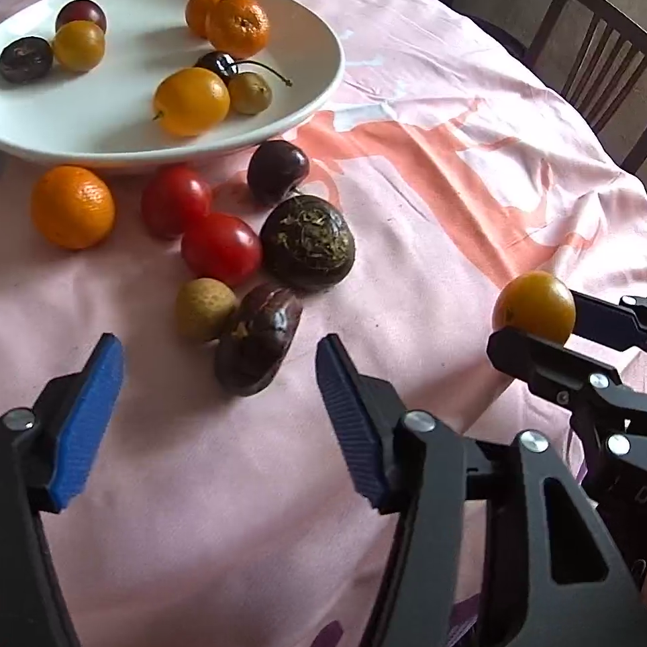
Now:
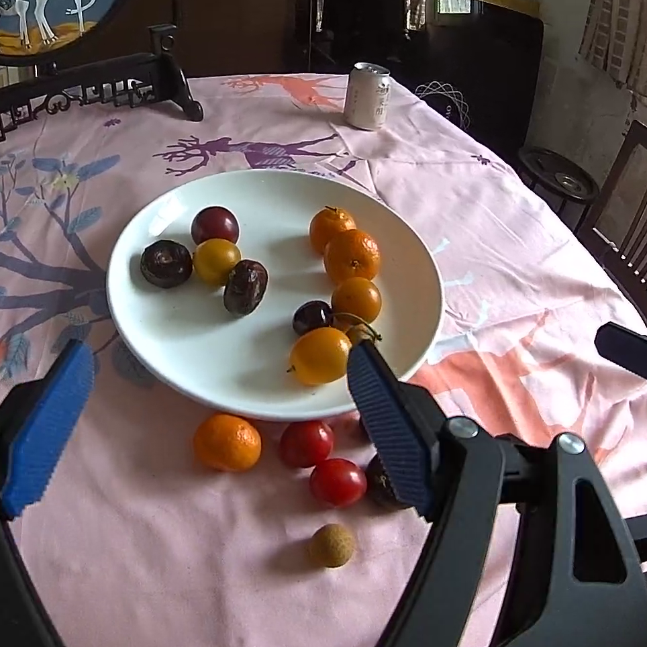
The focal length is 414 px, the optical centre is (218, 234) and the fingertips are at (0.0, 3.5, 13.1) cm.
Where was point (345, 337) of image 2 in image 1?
[219, 79]
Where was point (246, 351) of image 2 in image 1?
[107, 118]
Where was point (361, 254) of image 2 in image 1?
[241, 15]
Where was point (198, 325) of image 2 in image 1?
[53, 101]
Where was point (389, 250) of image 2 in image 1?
[279, 26]
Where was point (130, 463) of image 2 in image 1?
out of view
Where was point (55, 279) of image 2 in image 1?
out of view
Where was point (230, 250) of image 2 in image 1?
[92, 29]
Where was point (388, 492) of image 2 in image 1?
[294, 257]
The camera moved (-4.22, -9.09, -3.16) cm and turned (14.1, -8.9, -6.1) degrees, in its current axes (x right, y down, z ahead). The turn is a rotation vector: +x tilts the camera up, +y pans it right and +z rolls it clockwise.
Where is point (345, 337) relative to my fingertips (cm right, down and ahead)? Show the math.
Same point in image 1: (219, 79)
Lens distortion: too large to triangulate
Depth: about 24.5 cm
Right of the camera: about 8.0 cm
Down from the camera: about 6.5 cm
Offset = (right, down, depth) - fingertips = (8.0, 6.5, 24.5) - (0.0, 3.5, 13.1) = (8.0, 3.0, 11.4) cm
Would closing now pinch that exact spot? no
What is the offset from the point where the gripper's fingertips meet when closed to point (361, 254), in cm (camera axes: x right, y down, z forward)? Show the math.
Same point in image 1: (241, 15)
Lens distortion: too large to triangulate
Depth: about 29.7 cm
Right of the camera: about 10.7 cm
Down from the camera: about 1.5 cm
Offset = (right, down, depth) - fingertips = (10.7, 1.5, 29.7) - (0.0, 3.5, 13.1) = (10.7, -2.0, 16.6) cm
Would closing now pinch that exact spot? no
